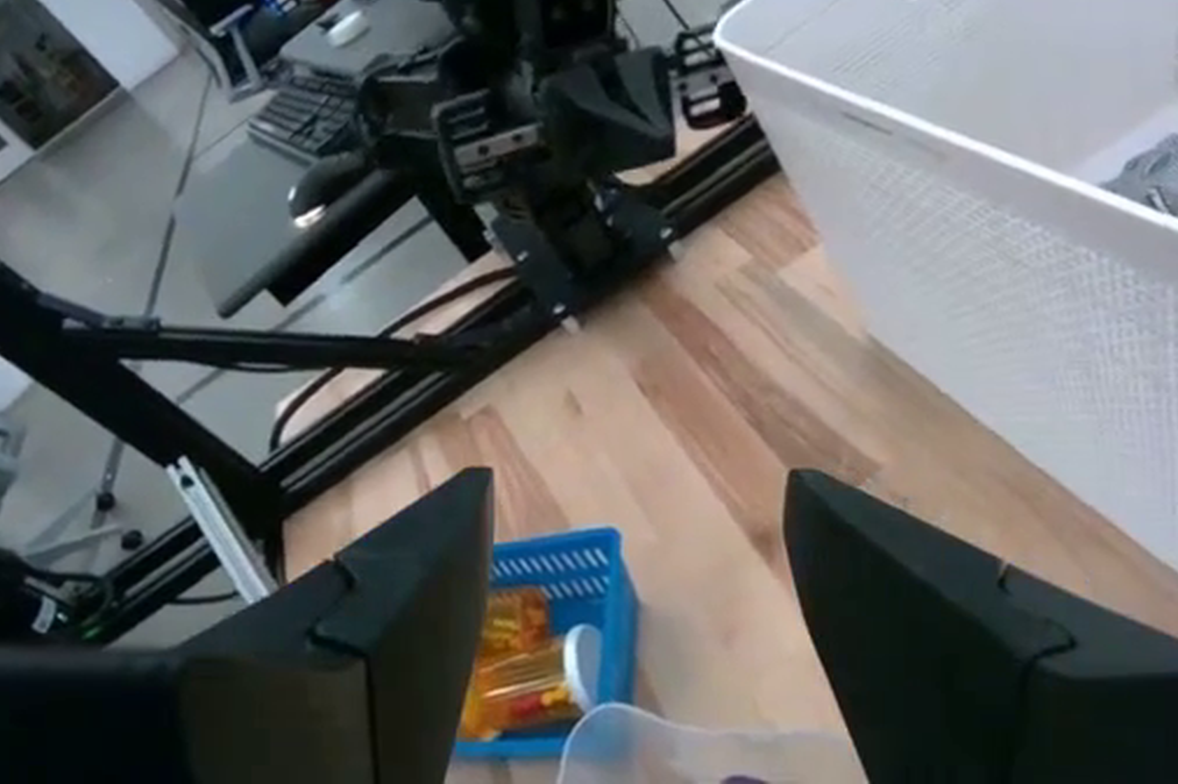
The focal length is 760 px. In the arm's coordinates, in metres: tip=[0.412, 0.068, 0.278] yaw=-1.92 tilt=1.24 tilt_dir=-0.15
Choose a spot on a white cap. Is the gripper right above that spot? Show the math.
White cap: at (580, 643)
Where the gripper would land: below the image
Offset right in the image ≈ -0.139 m
Offset up in the image ≈ 0.122 m
Image right, in the arm's axes = (cos(yaw), sin(yaw)) = (cos(-1.92), sin(-1.92)) = (-0.342, -0.940)
Image up, in the arm's axes = (-sin(yaw), cos(yaw)) = (0.940, -0.342)
Move = offset right × image right + offset up × image up = -0.139 × (-0.342, -0.940) + 0.122 × (0.940, -0.342) = (0.162, 0.089) m
Target = tip + move = (0.412, 0.068) + (0.162, 0.089) = (0.574, 0.157) m
Distance to move = √(0.162² + 0.089²) = 0.185 m
Lined up (within 0.02 m)? 0.185 ≥ 0.02, so no
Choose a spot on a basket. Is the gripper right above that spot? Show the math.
Basket: at (957, 98)
Where the gripper would land: below the image
Offset right in the image ≈ 0.139 m
Offset up in the image ≈ 0.350 m
Image right, in the arm's axes = (cos(yaw), sin(yaw)) = (cos(-1.92), sin(-1.92)) = (-0.342, -0.940)
Image up, in the arm's axes = (-sin(yaw), cos(yaw)) = (0.940, -0.342)
Move = offset right × image right + offset up × image up = 0.139 × (-0.342, -0.940) + 0.350 × (0.940, -0.342) = (0.281, -0.250) m
Target = tip + move = (0.412, 0.068) + (0.281, -0.250) = (0.693, -0.182) m
Distance to move = √(0.281² + (-0.250)²) = 0.376 m
Lined up (within 0.02 m)? 0.376 ≥ 0.02, so no
